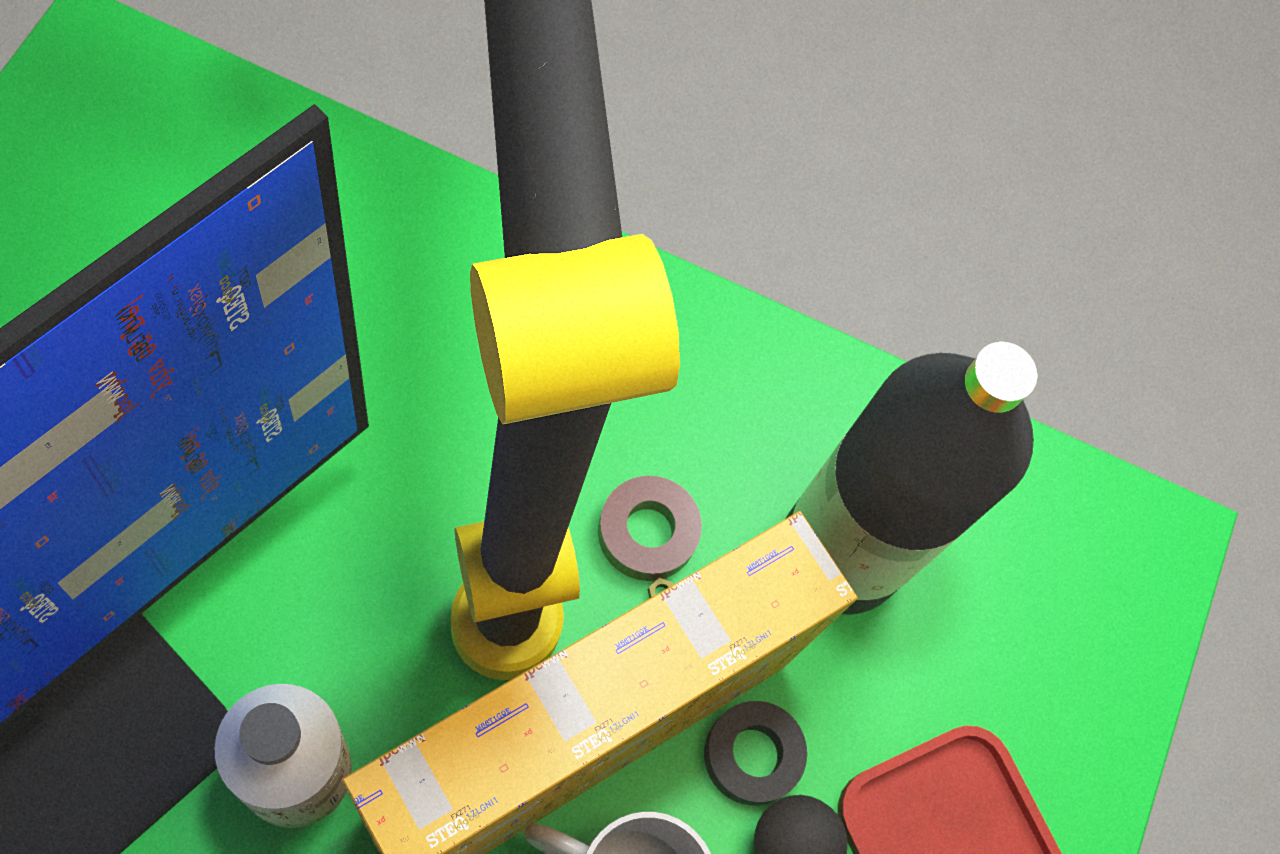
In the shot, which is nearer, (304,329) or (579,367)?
(579,367)

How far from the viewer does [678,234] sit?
1.845m

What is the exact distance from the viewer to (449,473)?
38.38 inches

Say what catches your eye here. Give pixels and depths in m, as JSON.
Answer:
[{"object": "box", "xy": [603, 699], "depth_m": 0.745}]

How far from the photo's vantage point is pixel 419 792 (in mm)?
717

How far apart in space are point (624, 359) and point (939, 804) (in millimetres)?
570

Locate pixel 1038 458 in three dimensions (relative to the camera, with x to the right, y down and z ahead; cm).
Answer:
(28.0, 2.2, 103.3)

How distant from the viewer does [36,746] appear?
2.862 feet

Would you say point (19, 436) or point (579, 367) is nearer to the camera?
point (579, 367)

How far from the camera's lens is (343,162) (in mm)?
1047

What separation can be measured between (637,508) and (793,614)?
0.731 ft

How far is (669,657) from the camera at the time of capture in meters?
0.756

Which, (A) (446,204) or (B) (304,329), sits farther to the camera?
(A) (446,204)

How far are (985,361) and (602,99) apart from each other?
265mm

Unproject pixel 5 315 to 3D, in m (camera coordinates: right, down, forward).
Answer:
(-0.421, -0.074, 0.975)

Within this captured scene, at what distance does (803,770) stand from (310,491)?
0.363 m

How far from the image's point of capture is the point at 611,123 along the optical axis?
1891mm

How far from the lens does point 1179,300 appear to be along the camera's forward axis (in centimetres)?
190.3
